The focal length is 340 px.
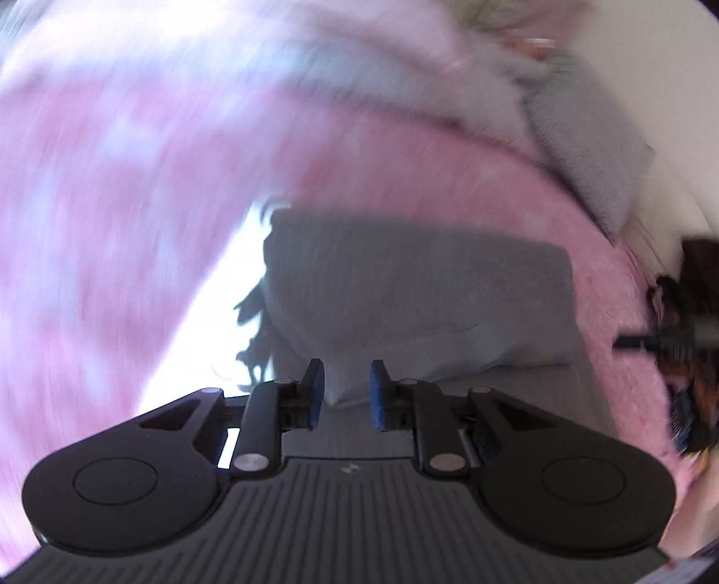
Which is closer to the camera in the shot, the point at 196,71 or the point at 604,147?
the point at 196,71

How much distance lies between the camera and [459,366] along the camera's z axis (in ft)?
0.886

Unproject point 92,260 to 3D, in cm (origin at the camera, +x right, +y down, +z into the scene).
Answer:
(-22.8, -2.4, 23.4)

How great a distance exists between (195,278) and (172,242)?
45 mm

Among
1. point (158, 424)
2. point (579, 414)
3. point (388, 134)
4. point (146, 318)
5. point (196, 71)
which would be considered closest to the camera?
point (158, 424)

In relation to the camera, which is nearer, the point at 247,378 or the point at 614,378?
the point at 247,378

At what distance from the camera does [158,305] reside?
24.5 centimetres

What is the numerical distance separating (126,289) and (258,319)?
0.118 metres

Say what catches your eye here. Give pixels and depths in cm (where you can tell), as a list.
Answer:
- pink fuzzy blanket (472, 179): 53.8 cm
- grey pillow (592, 148): 57.9 cm
- grey cloth (404, 287)
- white wall (674, 111)

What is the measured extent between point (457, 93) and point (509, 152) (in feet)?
0.712

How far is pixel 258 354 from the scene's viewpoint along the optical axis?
254 mm

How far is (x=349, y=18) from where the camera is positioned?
13.91 inches

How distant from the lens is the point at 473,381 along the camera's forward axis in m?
0.282

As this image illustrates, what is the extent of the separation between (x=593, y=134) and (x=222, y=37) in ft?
2.500

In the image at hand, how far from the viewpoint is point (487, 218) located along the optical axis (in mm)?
494

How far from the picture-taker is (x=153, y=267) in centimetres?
25.9

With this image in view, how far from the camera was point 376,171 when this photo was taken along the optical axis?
44.5 centimetres

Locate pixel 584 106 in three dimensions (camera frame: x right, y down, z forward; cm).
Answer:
(53.6, -41.9, 56.2)
